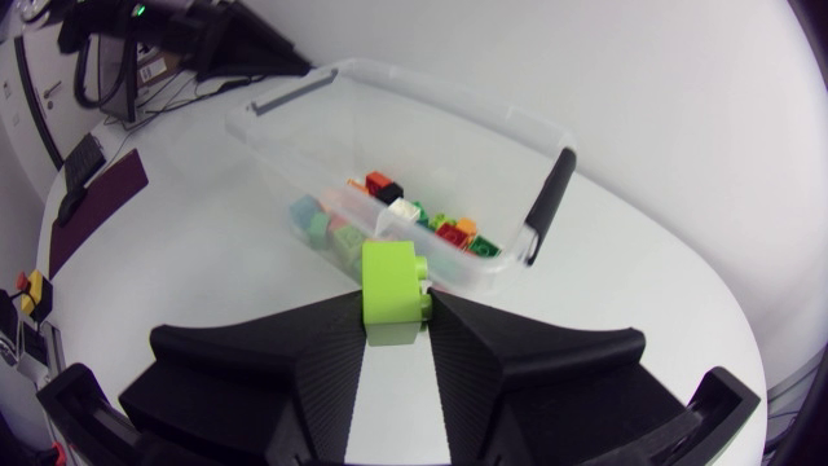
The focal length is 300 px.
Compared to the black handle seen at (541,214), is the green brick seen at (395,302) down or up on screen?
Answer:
down
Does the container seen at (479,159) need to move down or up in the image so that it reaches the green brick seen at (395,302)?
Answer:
down
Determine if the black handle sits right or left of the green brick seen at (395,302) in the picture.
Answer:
right
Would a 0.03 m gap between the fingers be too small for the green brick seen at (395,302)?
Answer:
no
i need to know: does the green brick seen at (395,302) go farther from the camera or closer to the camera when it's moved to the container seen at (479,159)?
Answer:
farther
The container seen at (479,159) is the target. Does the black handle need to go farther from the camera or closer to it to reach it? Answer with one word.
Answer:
farther
